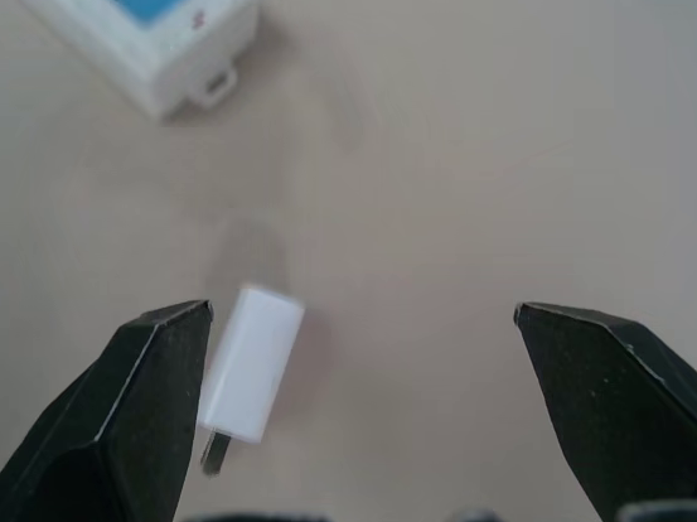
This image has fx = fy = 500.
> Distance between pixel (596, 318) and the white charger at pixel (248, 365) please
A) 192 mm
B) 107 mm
B
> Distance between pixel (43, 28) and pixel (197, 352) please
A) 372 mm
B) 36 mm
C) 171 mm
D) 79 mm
C
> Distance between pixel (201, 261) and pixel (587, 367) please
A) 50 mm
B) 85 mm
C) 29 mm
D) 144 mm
D
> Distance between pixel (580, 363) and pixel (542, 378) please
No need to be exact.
14 mm
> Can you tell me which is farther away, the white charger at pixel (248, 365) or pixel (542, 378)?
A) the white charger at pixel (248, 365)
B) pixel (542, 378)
A
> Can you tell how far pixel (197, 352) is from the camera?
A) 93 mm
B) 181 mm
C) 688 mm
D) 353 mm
A
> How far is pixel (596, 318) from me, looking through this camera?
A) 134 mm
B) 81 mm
B
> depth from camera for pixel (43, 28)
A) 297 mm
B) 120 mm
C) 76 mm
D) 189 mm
D
